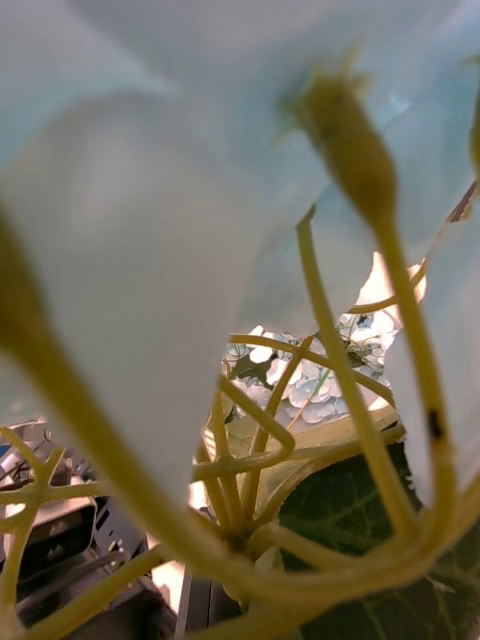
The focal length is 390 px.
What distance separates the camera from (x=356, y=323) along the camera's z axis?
1.689 feet

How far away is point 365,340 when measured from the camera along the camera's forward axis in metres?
0.504
